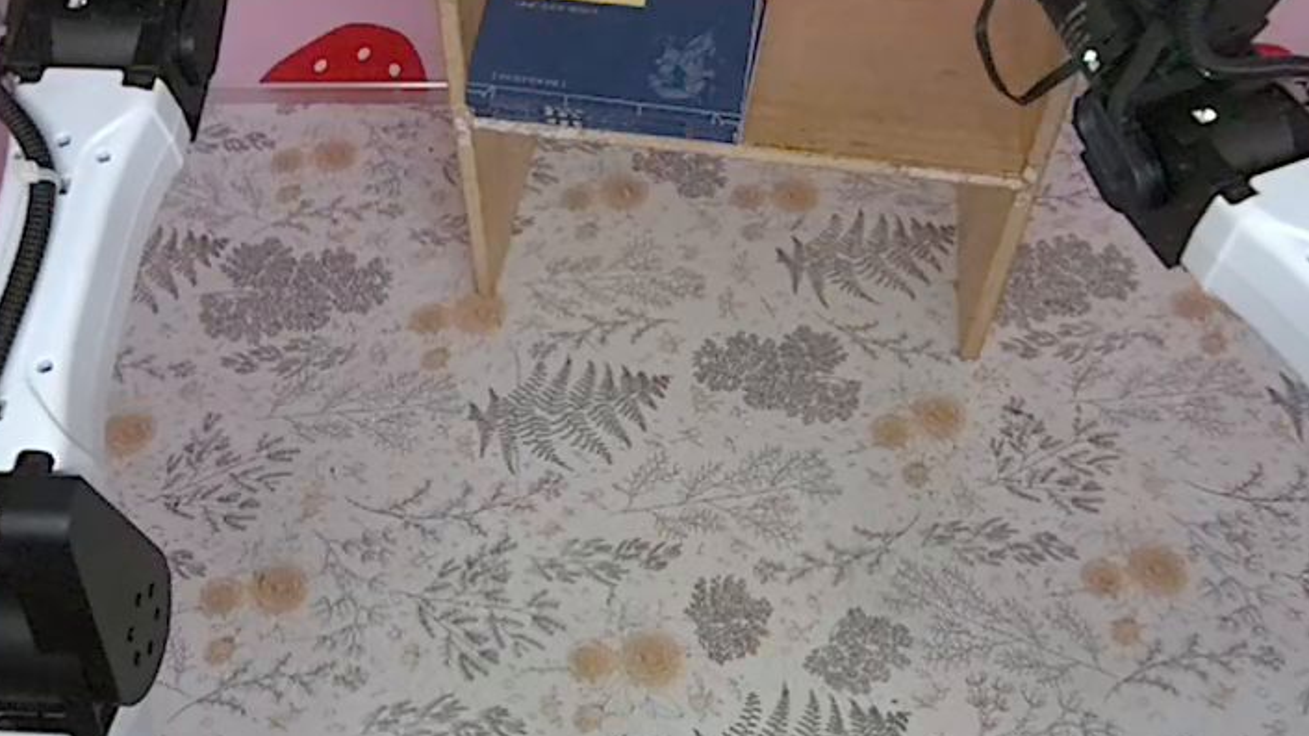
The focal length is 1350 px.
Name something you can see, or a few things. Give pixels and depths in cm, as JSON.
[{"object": "blue book", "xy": [644, 41], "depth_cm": 91.4}]
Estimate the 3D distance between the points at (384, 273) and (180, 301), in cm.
16.5
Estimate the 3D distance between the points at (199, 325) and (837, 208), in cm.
53.9
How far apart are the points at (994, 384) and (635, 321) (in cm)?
28.4
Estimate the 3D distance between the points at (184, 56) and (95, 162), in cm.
7.1
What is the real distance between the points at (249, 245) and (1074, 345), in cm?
67.9
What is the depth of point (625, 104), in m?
0.891
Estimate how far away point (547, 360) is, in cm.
106.2
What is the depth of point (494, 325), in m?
1.084
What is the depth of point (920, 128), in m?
0.930
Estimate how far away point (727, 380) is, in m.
1.049
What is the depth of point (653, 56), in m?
0.906
